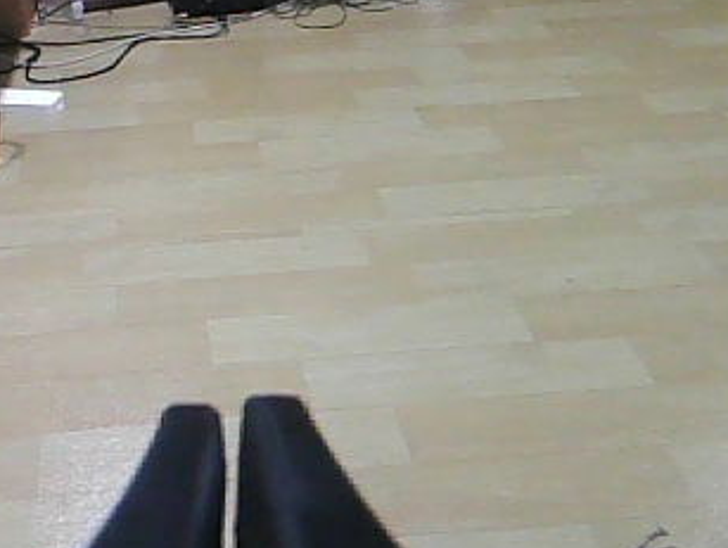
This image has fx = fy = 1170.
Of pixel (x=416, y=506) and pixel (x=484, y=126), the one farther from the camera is pixel (x=484, y=126).
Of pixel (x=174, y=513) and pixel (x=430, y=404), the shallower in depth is pixel (x=174, y=513).
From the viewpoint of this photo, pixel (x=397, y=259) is 1.97 m away.
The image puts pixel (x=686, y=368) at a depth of 1.72 m.
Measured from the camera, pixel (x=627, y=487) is 1.50 m away.
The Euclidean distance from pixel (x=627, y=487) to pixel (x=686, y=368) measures 0.28 m.
